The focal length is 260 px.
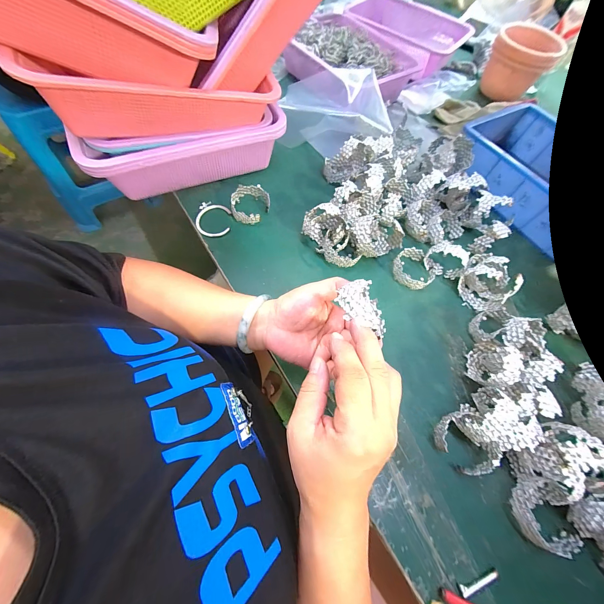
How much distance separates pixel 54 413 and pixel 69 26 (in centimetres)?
35.5

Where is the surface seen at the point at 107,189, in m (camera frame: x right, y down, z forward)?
(-0.845, -0.490, 1.111)

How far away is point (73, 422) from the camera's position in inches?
5.23

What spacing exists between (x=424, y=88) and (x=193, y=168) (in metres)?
0.604

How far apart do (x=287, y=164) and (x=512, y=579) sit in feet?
2.100

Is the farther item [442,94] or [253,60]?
[442,94]

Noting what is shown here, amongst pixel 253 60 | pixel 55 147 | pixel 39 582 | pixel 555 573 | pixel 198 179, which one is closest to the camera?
pixel 39 582

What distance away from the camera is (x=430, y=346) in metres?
0.356

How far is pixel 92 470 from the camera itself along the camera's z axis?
5.12 inches

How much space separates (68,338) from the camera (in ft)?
0.491

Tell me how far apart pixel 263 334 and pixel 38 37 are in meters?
0.366

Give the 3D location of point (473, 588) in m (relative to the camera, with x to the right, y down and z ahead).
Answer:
(0.163, 0.272, 0.244)

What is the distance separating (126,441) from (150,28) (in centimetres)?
36.0

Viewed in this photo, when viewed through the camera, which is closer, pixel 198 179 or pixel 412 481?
pixel 412 481

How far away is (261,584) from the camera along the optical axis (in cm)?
15.1

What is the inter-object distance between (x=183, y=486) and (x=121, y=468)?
0.117ft

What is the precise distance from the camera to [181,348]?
21.0 centimetres

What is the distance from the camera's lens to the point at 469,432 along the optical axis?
0.921 ft

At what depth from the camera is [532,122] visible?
528 mm

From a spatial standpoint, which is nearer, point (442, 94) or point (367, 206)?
point (367, 206)

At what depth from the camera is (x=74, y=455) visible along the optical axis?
5.04 inches

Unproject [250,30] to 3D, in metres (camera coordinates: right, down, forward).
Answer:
(-0.061, -0.325, 0.307)

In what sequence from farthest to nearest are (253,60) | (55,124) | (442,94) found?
1. (55,124)
2. (442,94)
3. (253,60)
